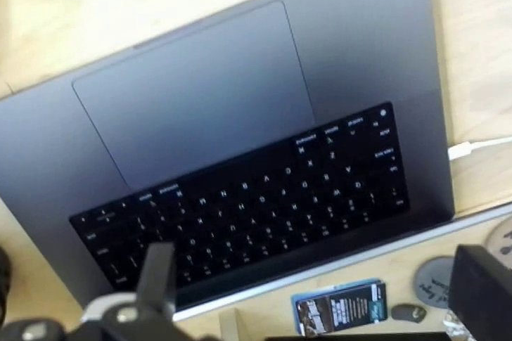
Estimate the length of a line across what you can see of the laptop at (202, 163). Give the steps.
Physical span ~ 35.7 cm
Edges: (24, 229), (439, 76)
Span in the image = sqrt((439 - 24)**2 + (229 - 76)**2) = 442 px
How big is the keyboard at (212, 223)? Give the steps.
Physical span ~ 27.9 cm
Edges: (98, 265), (400, 155)
Span in the image = sqrt((400 - 98)**2 + (265 - 155)**2) = 321 px
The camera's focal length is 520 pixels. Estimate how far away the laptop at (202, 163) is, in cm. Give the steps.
Distance from the camera = focal length * physical span / span in the image = 520 * 35.7 / 442 = 42.0 cm
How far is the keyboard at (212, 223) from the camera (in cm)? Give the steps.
Distance from the camera = focal length * physical span / span in the image = 520 * 27.9 / 321 = 45.2 cm
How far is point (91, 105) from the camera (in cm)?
38.5
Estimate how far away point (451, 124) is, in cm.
44.0
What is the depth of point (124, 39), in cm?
37.4
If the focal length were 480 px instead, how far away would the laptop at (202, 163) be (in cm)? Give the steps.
Distance from the camera = focal length * physical span / span in the image = 480 * 35.7 / 442 = 38.8 cm
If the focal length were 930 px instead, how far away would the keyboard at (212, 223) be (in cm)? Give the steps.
Distance from the camera = focal length * physical span / span in the image = 930 * 27.9 / 321 = 80.8 cm
